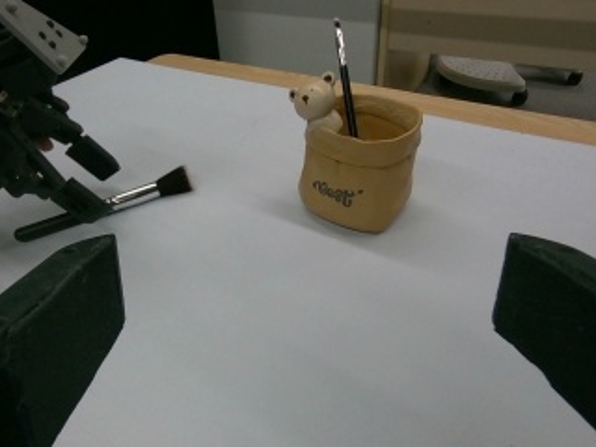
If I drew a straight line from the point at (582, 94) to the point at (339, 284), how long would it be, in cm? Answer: Estimated: 202.7 centimetres.
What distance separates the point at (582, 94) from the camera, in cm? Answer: 180.1 centimetres.
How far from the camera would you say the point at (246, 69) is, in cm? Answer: About 63.2 centimetres.
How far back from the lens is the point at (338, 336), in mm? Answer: About 235 millimetres from the camera.
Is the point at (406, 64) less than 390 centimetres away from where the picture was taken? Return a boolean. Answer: true
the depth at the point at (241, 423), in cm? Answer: Roughly 19.8 centimetres from the viewpoint.
